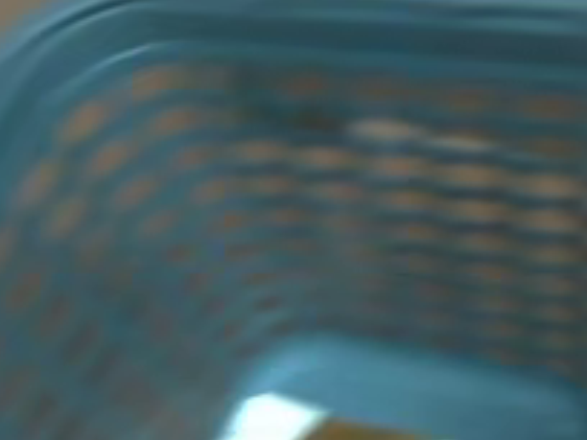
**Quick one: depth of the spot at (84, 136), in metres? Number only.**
0.411

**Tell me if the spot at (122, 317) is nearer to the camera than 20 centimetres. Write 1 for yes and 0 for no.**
0

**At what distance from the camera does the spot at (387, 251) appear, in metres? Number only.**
0.461

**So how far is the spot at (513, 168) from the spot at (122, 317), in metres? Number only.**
0.201

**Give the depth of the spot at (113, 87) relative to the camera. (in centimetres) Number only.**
40.7

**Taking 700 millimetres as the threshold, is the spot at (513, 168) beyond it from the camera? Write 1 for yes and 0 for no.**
0

